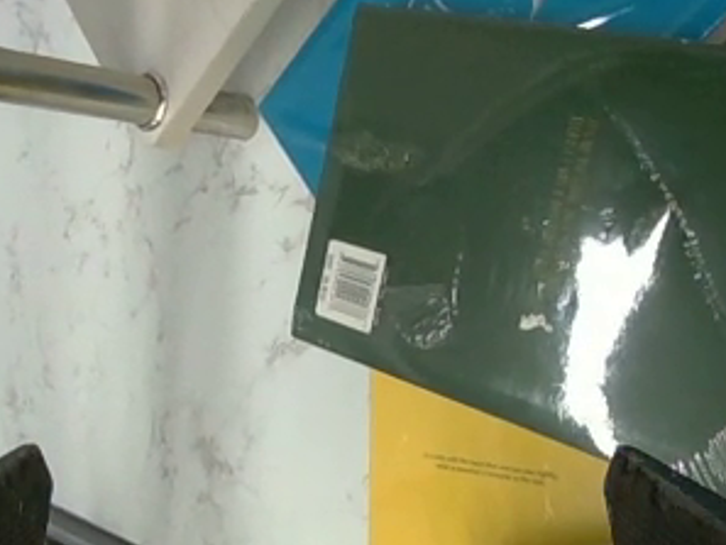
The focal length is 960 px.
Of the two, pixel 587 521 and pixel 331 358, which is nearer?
pixel 587 521

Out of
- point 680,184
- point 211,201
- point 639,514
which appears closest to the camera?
point 639,514

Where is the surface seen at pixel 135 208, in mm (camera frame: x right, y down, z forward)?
(-146, -40, 612)

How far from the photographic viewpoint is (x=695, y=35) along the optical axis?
0.346 metres

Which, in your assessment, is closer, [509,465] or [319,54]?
[509,465]

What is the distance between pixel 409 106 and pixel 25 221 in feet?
1.321

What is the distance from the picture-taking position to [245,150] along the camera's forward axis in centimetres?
54.4

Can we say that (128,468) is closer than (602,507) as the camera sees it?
No

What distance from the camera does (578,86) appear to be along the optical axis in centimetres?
35.7

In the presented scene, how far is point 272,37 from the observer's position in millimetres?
530

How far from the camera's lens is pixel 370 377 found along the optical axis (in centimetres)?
46.7

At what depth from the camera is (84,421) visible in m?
0.652

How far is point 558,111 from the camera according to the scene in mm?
361

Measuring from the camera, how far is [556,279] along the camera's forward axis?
36.0 centimetres

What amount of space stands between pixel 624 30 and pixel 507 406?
0.486ft

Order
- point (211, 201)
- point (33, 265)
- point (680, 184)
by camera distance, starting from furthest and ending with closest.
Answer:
point (33, 265), point (211, 201), point (680, 184)

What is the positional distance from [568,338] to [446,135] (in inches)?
3.78

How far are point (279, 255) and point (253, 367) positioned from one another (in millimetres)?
67

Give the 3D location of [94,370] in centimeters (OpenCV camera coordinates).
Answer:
(-18.4, 6.7, 64.5)

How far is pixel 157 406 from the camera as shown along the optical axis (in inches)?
23.54

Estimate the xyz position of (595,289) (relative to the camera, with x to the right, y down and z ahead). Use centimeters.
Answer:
(8.5, 0.7, 35.1)

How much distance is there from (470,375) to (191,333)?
243 mm

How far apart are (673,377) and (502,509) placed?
115 mm
